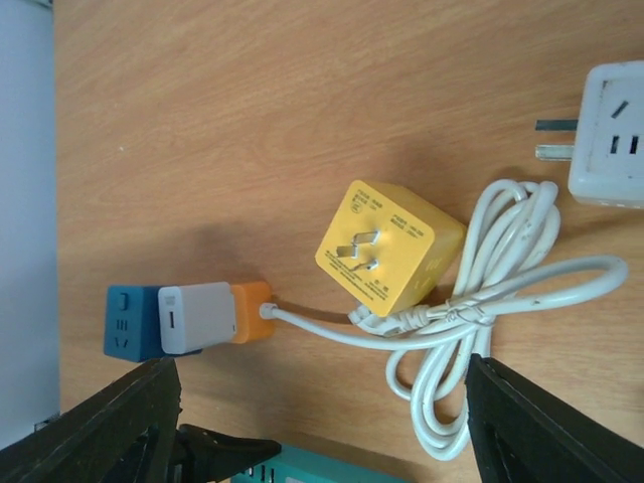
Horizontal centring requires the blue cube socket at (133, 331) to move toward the right.
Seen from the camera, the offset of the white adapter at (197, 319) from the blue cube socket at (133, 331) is 52 mm right, 11 mm up and 6 mm back.
